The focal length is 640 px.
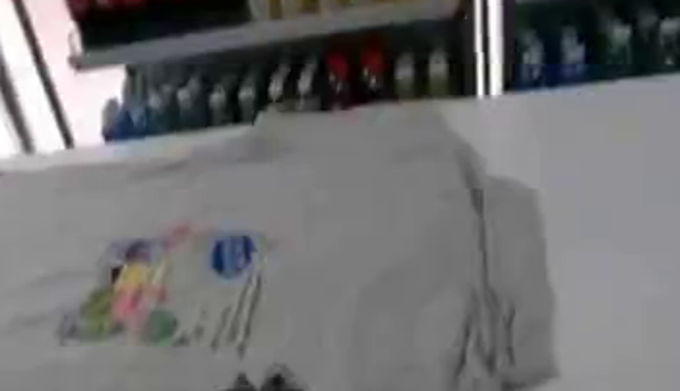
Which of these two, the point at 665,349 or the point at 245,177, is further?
the point at 245,177

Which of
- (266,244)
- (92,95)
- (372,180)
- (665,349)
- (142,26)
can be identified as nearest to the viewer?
(665,349)

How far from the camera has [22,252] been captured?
0.586 m

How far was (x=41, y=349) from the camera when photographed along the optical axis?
1.450ft

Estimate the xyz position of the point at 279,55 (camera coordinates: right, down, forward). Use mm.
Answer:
(-138, -306, 1451)

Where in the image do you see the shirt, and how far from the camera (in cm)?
[202, 285], 49.4 cm

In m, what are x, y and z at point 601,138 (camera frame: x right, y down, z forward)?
(0.241, -0.051, 0.651)

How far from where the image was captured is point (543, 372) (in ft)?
1.226

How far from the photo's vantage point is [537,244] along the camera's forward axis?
49.7cm

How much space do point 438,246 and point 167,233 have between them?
245mm

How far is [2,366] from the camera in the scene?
0.428m

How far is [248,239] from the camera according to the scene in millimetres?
549

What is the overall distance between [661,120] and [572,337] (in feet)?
1.140

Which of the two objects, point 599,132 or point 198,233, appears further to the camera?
point 599,132

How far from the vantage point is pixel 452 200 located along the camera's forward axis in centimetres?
56.8

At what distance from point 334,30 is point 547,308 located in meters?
1.024

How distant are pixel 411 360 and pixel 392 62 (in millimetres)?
1087

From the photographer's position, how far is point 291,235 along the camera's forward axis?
0.549 metres
